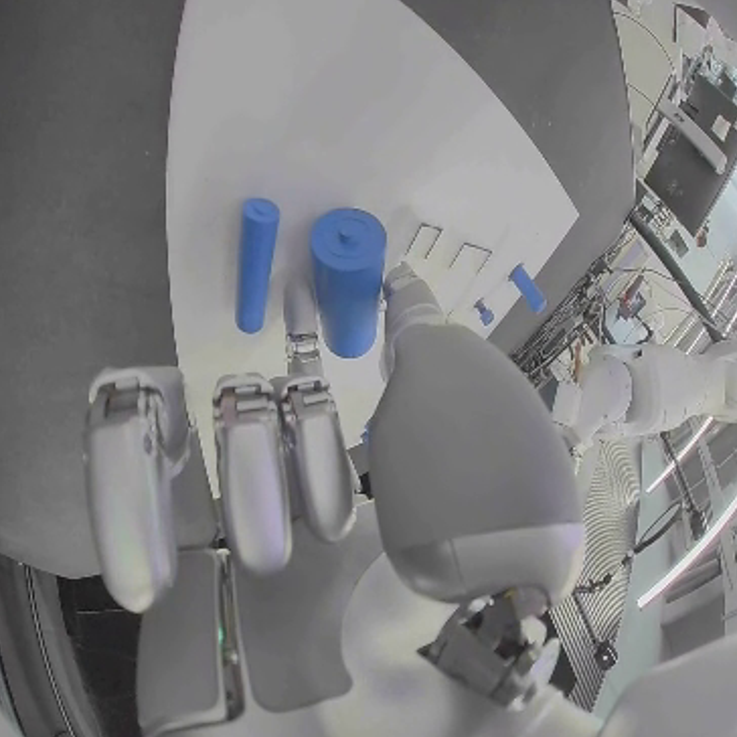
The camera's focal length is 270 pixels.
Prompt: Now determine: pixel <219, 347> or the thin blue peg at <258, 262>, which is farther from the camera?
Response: pixel <219, 347>

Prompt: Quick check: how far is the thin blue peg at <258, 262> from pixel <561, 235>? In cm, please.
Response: about 34.4 cm

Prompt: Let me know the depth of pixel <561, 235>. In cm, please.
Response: about 27.2 cm

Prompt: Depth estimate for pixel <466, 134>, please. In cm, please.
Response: about 11.4 cm

